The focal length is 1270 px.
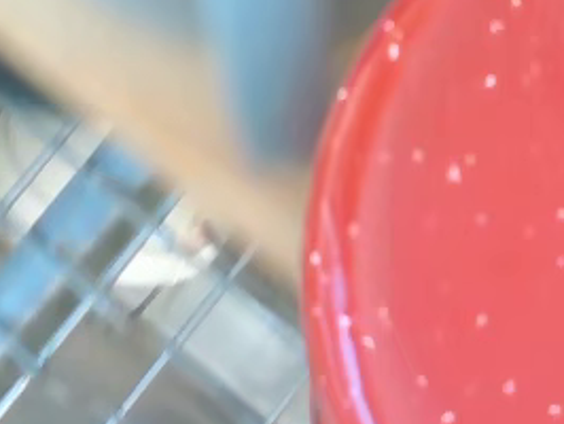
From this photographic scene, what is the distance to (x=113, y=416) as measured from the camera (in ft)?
1.567

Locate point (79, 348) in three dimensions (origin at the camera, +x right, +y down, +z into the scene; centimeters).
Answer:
(-7.5, 5.1, 48.8)

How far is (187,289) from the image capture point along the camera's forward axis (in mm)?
487

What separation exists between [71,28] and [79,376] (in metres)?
0.295

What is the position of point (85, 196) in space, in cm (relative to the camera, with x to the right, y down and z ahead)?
(-7.4, -0.6, 49.3)

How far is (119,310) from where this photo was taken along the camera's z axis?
48.5cm

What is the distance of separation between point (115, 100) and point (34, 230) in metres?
0.299

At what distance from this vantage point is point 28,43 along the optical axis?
21.0 centimetres

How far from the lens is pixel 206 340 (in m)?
0.482

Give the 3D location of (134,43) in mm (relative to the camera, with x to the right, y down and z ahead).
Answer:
(-23, -27, 208)

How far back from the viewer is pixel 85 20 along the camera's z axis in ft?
0.687

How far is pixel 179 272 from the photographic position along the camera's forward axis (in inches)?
19.11

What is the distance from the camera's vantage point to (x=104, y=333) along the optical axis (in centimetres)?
48.8

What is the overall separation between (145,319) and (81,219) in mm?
45

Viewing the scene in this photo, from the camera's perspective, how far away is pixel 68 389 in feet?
1.595

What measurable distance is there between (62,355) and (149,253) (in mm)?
50
